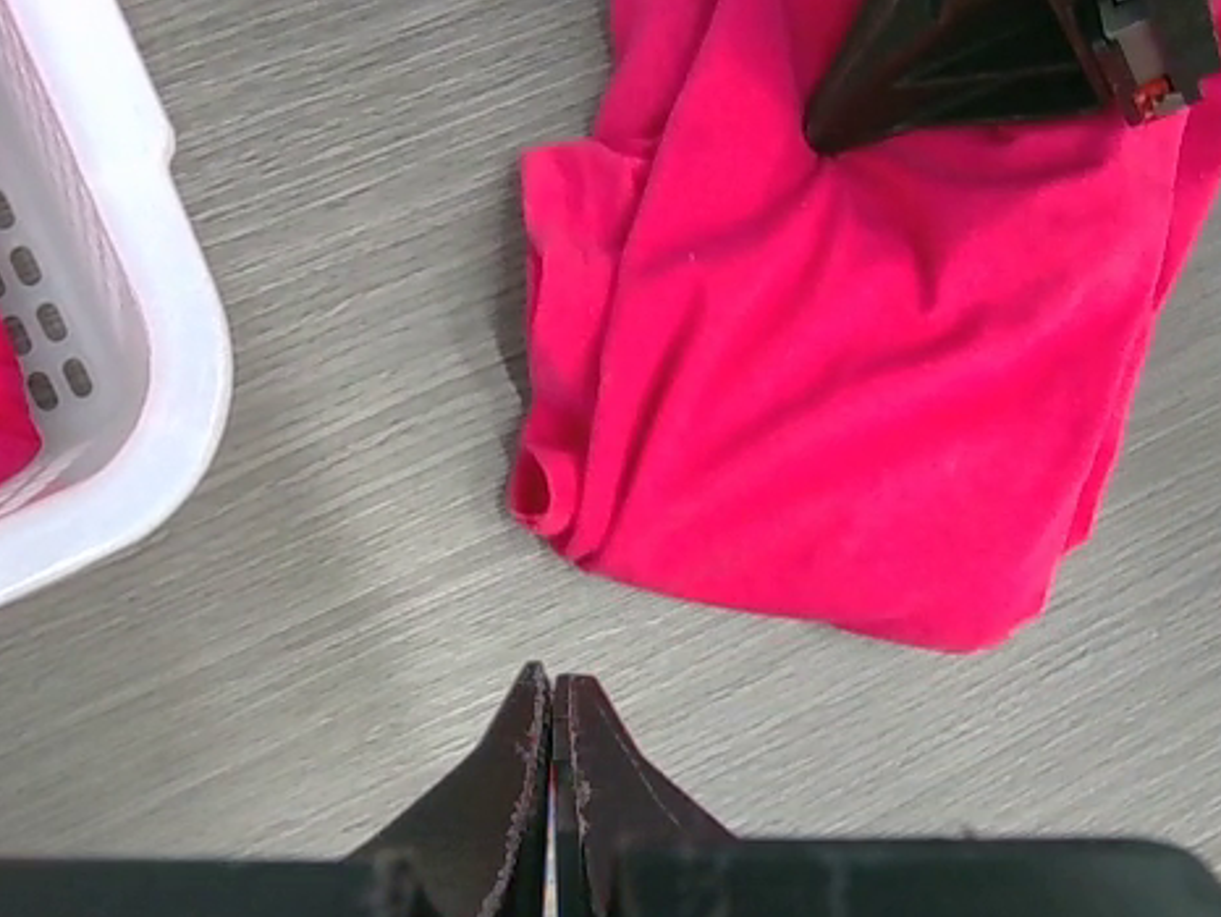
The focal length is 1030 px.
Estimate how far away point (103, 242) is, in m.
0.192
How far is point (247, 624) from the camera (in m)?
0.288
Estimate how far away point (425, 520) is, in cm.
29.6
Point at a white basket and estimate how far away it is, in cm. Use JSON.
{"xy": [6, 11], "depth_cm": 17.9}
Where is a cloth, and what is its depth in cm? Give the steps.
Position in the image: (831, 383)
Edges: (524, 211), (1148, 338)
Apparent size = √((1148 − 524)² + (338 − 211)²) = 637 px
True size ≈ 17.7 cm
Depth = focal length × true size ÷ apparent size = 1030 × 17.7 ÷ 637 = 28.6 cm
